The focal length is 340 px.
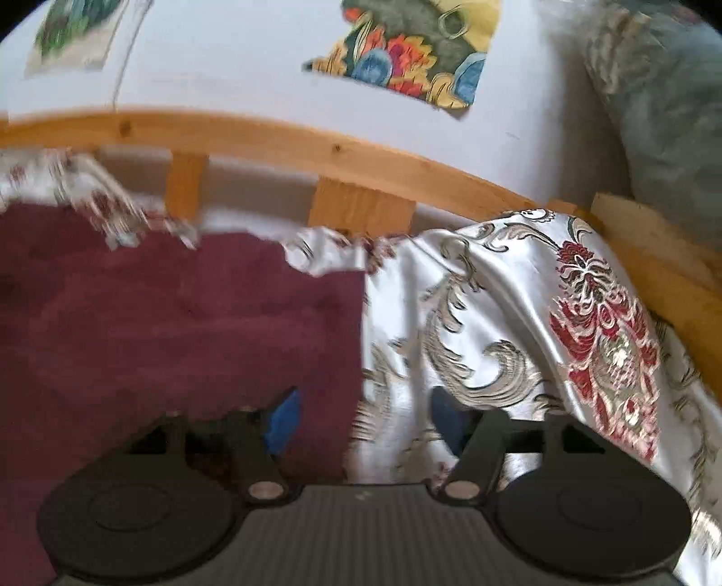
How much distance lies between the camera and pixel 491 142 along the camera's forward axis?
40.0 cm

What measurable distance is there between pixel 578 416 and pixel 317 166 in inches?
13.21

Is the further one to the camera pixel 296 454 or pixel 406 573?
pixel 296 454

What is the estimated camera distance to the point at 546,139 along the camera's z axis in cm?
39.7

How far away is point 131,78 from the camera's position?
0.997ft

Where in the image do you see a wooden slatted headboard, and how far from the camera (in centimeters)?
(271, 140), 32.3 centimeters

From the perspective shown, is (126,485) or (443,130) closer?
(126,485)

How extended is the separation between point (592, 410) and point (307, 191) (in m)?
0.354

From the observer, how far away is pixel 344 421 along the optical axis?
15.6cm

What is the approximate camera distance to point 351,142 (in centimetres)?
33.4

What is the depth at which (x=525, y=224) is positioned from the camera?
0.886ft

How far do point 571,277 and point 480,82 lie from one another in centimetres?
32.0

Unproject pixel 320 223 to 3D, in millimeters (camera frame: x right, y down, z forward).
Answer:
(-52, -102, 368)

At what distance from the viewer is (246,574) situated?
0.034 m

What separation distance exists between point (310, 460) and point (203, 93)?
1.494ft

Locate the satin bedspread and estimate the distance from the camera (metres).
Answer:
(497, 316), 0.218 metres

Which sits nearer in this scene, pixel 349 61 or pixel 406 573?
pixel 406 573

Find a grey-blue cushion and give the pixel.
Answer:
(668, 113)

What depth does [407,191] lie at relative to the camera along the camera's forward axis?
14.18 inches

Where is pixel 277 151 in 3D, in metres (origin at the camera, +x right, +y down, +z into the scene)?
(-0.098, -0.179, 0.329)
